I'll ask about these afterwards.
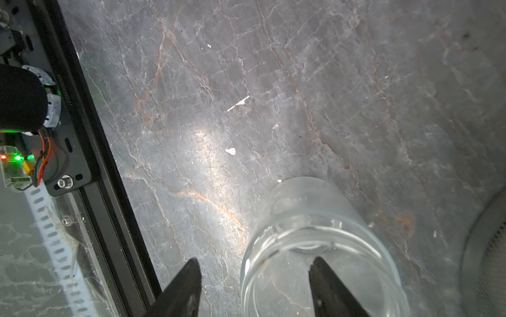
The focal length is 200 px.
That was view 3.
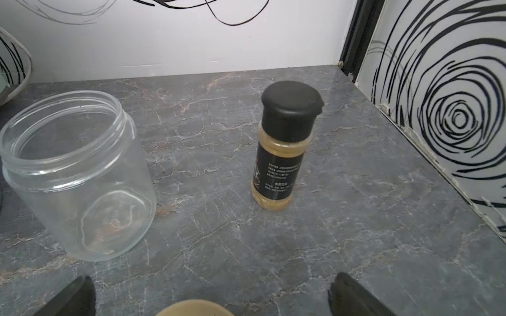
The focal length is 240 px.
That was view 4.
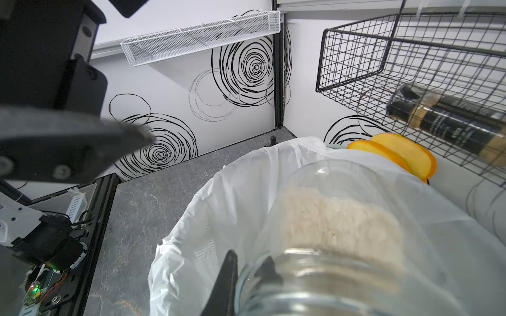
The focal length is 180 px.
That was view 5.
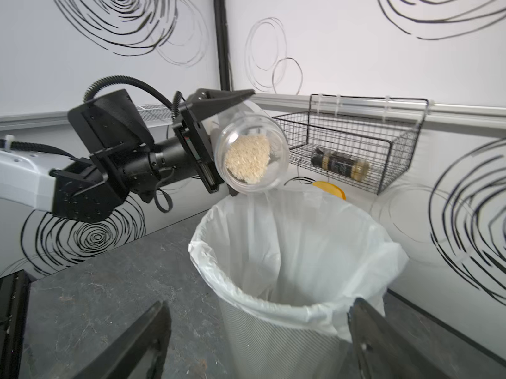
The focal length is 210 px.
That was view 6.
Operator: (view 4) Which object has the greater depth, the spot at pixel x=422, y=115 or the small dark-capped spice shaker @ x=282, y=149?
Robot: The spot at pixel x=422, y=115 is farther.
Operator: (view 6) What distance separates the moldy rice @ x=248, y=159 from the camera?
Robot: Looks like 226 mm.
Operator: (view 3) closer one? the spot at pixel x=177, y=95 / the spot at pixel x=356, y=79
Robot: It's the spot at pixel x=356, y=79.
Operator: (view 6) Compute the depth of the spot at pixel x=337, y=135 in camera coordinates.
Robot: Maybe 535 mm.
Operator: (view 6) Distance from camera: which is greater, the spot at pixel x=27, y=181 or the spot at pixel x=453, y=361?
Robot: Farther: the spot at pixel x=453, y=361
